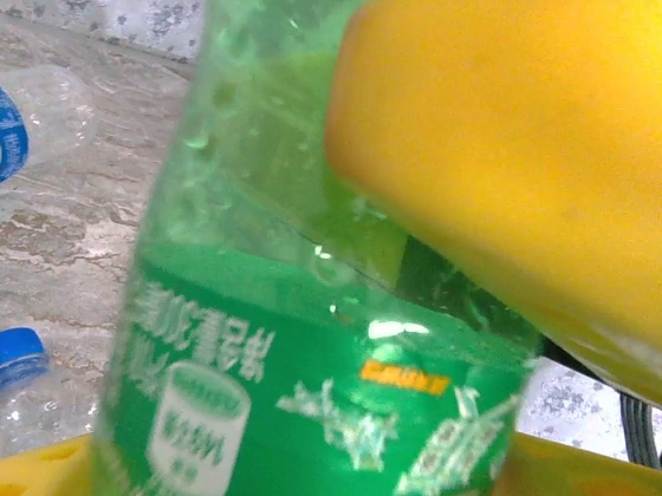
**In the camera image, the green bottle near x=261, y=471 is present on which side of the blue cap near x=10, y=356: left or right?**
Right

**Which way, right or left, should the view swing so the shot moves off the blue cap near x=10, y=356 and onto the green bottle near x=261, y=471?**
Right

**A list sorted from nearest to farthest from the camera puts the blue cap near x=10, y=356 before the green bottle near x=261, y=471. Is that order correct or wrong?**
Wrong

